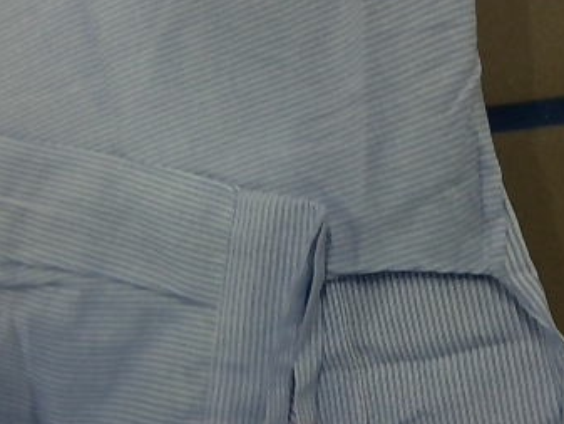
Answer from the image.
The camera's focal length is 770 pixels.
Input: The spot at pixel (x=179, y=341): more than 20 cm from the lens or not?
Output: Yep
Input: Which one is more distant from the lens: the spot at pixel (x=497, y=213) or the spot at pixel (x=148, y=372)?
Output: The spot at pixel (x=148, y=372)
Input: Compute the depth of the spot at pixel (x=251, y=96) in camera coordinates.
Output: 29.9 cm
Input: Is distance camera to the spot at pixel (x=405, y=200) smaller than 50 cm?
Output: Yep
Input: The spot at pixel (x=384, y=171) is how far from the camera?
Output: 28.5 cm
